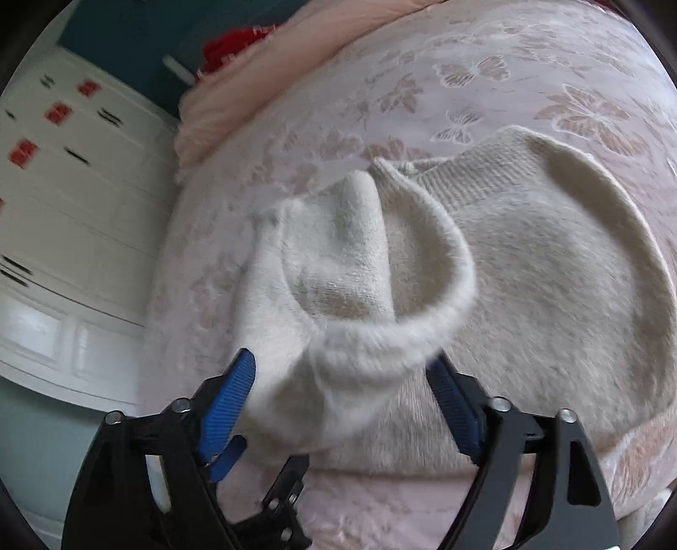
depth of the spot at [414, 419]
15.7 cm or so.
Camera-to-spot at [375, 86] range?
Around 37.1 cm.
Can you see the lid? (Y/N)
N
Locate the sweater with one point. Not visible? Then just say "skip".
[550, 275]
